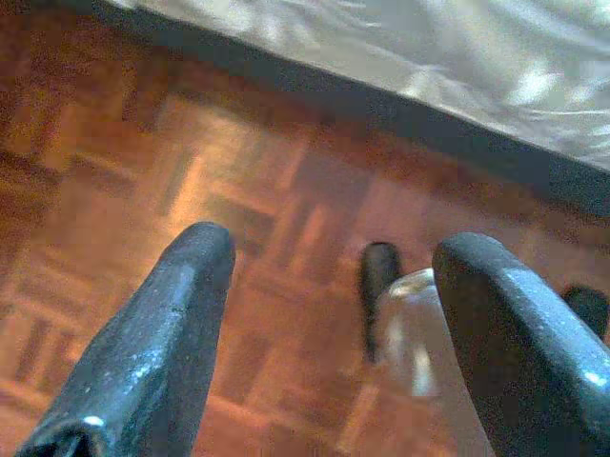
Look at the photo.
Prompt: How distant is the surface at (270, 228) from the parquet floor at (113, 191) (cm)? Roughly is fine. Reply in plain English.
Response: The parquet floor at (113, 191) and the surface at (270, 228) are 28 centimeters apart.

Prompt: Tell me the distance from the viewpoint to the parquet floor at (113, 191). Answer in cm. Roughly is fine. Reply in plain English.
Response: The picture puts the parquet floor at (113, 191) at a depth of 67 centimeters.

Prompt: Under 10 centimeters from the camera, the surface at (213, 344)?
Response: Yes.

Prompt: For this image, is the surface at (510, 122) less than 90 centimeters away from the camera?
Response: Yes.

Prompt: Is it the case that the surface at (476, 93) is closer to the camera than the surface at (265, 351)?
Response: Yes.

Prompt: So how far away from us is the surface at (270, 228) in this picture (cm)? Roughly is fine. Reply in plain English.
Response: From where the picture was taken, the surface at (270, 228) is about 66 centimeters away.

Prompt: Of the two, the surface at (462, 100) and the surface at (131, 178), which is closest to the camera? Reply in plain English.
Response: Weighing the surface at (462, 100) against the surface at (131, 178) for camera distance, the nearer is the surface at (462, 100).

